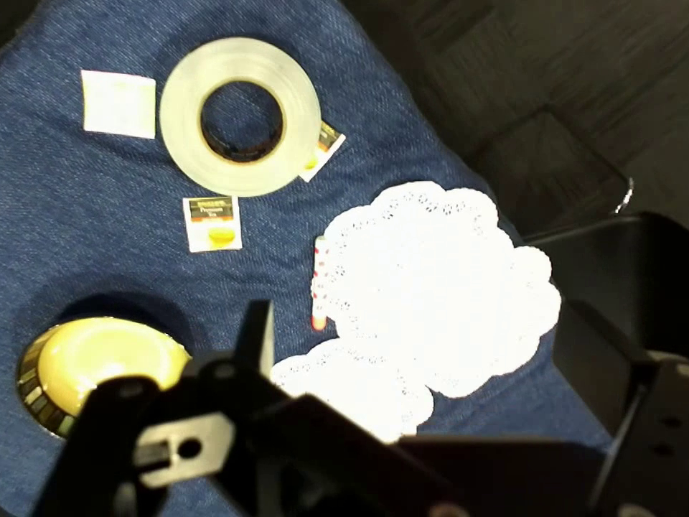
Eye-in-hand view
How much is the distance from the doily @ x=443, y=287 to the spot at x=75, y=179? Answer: 44.4cm
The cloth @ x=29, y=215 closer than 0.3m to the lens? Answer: No
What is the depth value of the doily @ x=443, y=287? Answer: 68.0cm
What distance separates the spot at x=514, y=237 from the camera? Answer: 67.8cm
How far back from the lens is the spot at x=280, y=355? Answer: 68.1cm
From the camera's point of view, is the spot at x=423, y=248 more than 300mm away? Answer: Yes
